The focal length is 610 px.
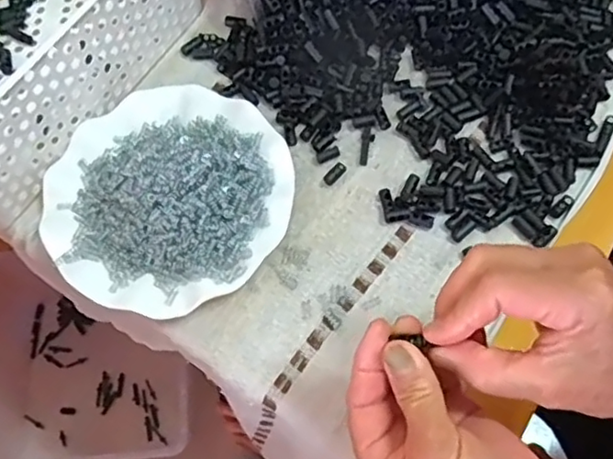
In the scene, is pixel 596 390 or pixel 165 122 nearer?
pixel 596 390

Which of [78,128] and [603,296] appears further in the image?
[78,128]

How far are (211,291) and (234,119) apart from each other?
0.142 m

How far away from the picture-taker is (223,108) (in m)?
0.482

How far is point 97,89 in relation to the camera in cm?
48.4

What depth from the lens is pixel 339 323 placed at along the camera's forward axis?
0.421m

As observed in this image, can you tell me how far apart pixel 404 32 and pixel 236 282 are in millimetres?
255

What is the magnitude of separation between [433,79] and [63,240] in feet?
1.038

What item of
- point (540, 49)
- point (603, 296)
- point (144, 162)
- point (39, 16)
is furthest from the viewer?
point (39, 16)

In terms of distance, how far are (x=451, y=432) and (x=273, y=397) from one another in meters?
0.144

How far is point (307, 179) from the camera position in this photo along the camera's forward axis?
472 mm

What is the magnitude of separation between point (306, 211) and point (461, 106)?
0.498ft

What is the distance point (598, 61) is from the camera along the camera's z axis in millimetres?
494

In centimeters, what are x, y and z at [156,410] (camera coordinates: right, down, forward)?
(-21.9, 26.4, 88.5)

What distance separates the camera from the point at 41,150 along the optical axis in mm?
463

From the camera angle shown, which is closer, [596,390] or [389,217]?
[596,390]

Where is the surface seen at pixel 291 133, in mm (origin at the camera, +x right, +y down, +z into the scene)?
(-12, -77, 485)

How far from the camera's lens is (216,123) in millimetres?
479

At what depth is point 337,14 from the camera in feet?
1.640

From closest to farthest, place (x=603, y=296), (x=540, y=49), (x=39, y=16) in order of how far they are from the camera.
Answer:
(x=603, y=296)
(x=540, y=49)
(x=39, y=16)

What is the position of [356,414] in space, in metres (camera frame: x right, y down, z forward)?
(0.026, 0.096, 0.316)

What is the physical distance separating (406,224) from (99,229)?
0.736 ft

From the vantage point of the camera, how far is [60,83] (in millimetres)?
429
